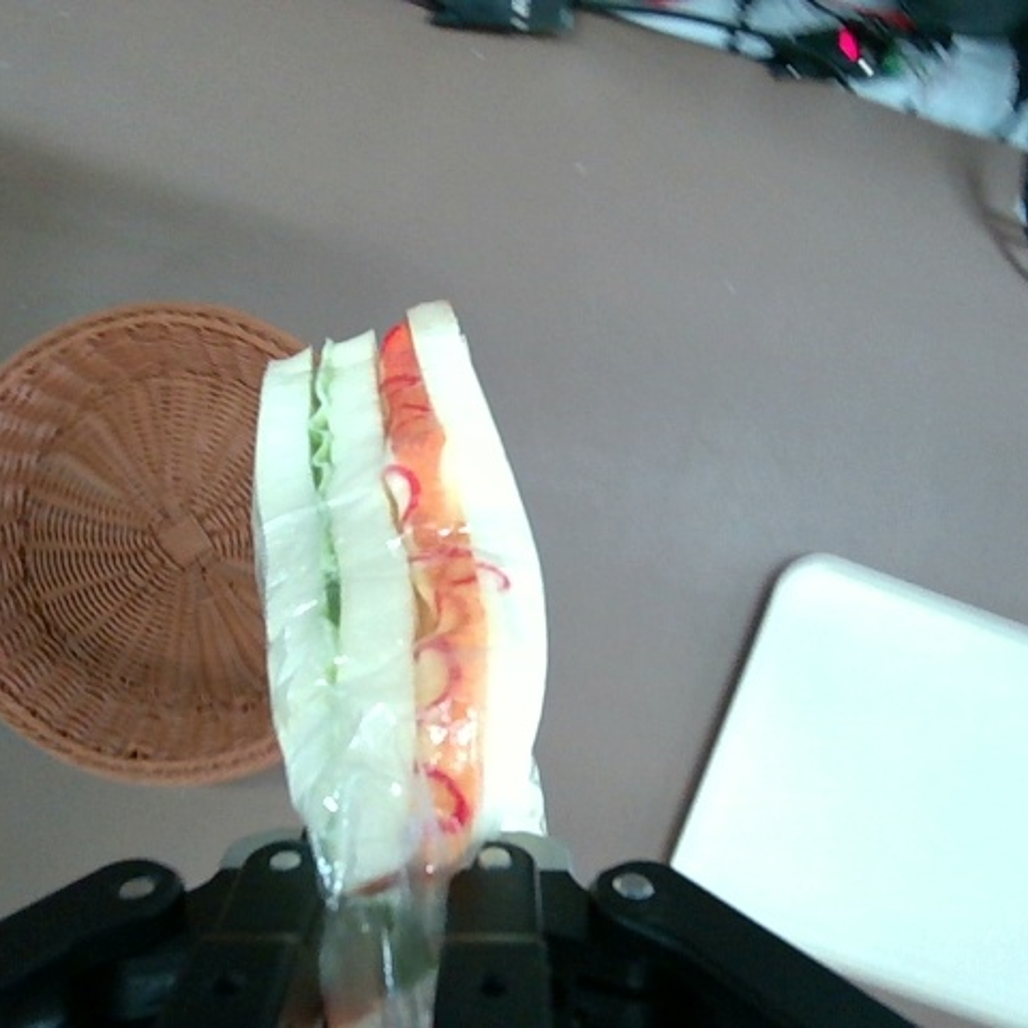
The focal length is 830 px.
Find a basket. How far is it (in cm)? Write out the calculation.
Position in the image: (88, 519)
Edges: (94, 769), (120, 310)
Span in pixels = √((120 − 94)² + (769 − 310)²) = 460 px
Real span ≈ 27.7 cm
Distance from the camera = focal length × real span ÷ span in pixels = 830 × 27.7 ÷ 460 = 50.0 cm
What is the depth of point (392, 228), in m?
0.548
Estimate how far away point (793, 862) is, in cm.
57.4
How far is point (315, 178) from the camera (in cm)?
54.5
